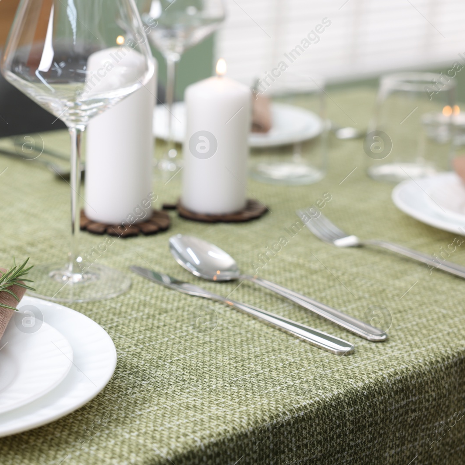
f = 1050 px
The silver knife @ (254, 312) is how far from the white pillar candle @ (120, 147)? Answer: about 26 cm
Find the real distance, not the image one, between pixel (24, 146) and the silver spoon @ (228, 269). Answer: about 47 cm
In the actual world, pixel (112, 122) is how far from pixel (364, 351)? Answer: about 35 cm
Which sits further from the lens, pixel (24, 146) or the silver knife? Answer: pixel (24, 146)
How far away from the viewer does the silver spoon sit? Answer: about 91 cm
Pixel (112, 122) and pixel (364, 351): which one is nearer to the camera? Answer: pixel (364, 351)
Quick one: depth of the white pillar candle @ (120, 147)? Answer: about 102 cm
